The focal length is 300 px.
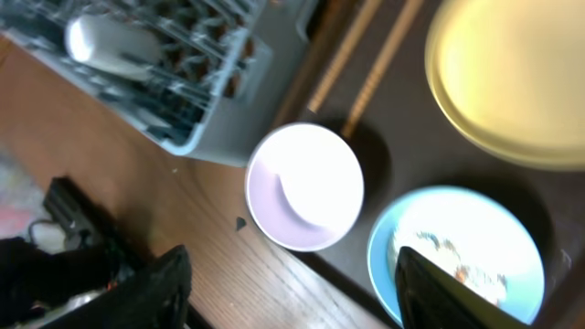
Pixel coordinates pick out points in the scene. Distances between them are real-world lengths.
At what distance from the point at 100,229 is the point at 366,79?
16.98 inches

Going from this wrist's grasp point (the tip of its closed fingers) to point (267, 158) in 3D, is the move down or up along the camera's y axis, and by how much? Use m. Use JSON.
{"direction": "up", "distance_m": 0.040}

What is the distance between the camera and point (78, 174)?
50.8cm

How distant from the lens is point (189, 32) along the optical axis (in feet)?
1.323

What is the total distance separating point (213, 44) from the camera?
15.06 inches

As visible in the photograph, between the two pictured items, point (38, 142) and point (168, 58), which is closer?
point (168, 58)

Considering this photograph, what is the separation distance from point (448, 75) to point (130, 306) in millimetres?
302

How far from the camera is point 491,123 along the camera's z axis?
26.0 cm

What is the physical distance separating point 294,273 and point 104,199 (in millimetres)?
342

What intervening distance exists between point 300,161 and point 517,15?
0.238 m

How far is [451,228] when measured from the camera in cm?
26.0

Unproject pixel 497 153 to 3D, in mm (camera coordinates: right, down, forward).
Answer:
(183, -9, 259)

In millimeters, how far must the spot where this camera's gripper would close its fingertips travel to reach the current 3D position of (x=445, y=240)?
220

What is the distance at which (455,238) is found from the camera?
0.847 ft

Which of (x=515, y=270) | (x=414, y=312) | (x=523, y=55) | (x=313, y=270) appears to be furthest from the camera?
(x=313, y=270)

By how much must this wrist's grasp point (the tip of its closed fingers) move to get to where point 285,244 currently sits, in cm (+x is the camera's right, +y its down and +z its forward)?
(-0.4, 4.4, 19.3)

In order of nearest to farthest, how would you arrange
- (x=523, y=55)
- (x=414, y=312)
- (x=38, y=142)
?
(x=414, y=312) → (x=523, y=55) → (x=38, y=142)

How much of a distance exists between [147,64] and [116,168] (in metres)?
0.178

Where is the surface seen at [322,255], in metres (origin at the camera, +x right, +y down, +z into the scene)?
(0.035, 0.099, 0.320)

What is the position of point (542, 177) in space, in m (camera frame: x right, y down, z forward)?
(0.211, 0.012, 0.245)

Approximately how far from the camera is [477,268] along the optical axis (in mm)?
248

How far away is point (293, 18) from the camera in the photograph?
302 millimetres

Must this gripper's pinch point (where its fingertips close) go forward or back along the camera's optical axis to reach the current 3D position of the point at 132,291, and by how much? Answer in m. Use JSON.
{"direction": "back", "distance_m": 0.023}

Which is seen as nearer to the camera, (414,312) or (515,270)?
(414,312)

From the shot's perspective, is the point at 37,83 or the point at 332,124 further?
the point at 37,83

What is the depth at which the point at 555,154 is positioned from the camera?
0.768 feet

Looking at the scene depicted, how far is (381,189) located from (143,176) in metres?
0.342
